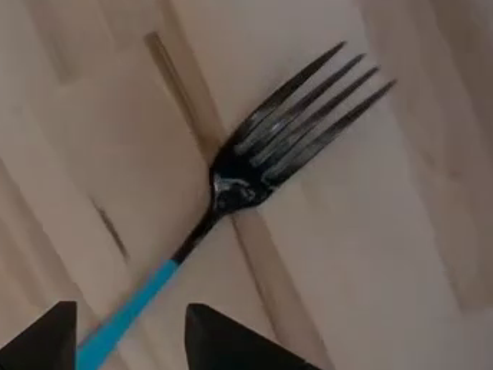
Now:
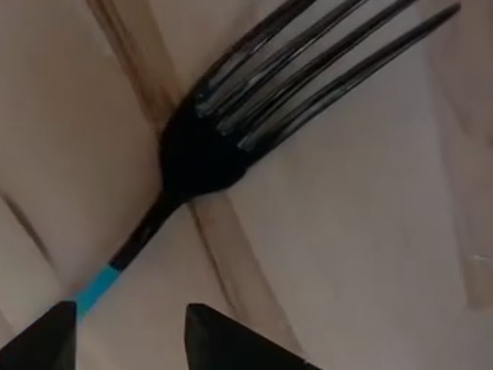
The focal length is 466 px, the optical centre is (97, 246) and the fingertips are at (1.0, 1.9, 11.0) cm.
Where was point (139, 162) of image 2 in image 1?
[193, 184]
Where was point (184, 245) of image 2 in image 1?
[226, 250]
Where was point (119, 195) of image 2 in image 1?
[179, 209]
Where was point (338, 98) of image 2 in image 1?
[330, 141]
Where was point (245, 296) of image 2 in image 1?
[275, 294]
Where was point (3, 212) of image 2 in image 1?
[97, 221]
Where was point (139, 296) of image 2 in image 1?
[192, 290]
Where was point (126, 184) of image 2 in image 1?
[183, 199]
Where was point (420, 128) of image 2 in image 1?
[396, 166]
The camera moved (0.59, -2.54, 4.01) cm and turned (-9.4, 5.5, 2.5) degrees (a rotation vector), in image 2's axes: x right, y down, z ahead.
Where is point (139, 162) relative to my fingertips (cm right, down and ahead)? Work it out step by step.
Match in image 1: (193, 184)
Lens distortion: small
With the camera's turn undone = (193, 184) rotated by (9.4, -5.5, -2.5) degrees = (145, 102)
Disparity in y = 102 − 162 = -60 px
Pixels from centre = 102 − 246 = -144 px
Depth = (focal length × move down − pixels from centre × move ahead) / disparity = (466 × (-2.54) − (-144) × 4.01) / (-60) = (-1183.64 − (-577.44)) / (-60) = -606.2 / (-60) = 10.1 cm
Right of the camera = (x − centre x) × depth / focal length = (139 − 97) × 10.1 / 466 = 0.9 cm
Down from the camera = (y − centre y) × depth / focal length = (162 − 246) × 10.1 / 466 = -1.8 cm
Offset = (right, down, depth) − fingertips = (0.9, -1.8, 10.1) − (1.0, 1.9, 11.0) = (-0.1, -3.7, -0.9) cm
Would closing now pinch that exact spot? no
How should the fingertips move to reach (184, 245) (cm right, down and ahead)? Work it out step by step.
Match in image 1: (226, 250)
Lens distortion: small
With the camera's turn undone = (226, 250) rotated by (9.4, -5.5, -2.5) degrees = (179, 169)
Disparity in y = 169 − 245 = -76 px
Pixels from centre = 169 − 246 = -77 px
Depth = (focal length × move down − pixels from centre × move ahead) / disparity = (466 × (-2.54) − (-77) × 4.01) / (-76) = (-1183.64 − (-308.77)) / (-76) = -874.87 / (-76) = 11.5 cm
Right of the camera = (x − centre x) × depth / focal length = (184 − 97) × 11.5 / 466 = 2.1 cm
Down from the camera = (y − centre y) × depth / focal length = (245 − 246) × 11.5 / 466 = 0.0 cm
Offset = (right, down, depth) − fingertips = (2.1, 0.0, 11.5) − (1.0, 1.9, 11.0) = (1.1, -1.9, 0.5) cm
Would closing now pinch that exact spot? maybe
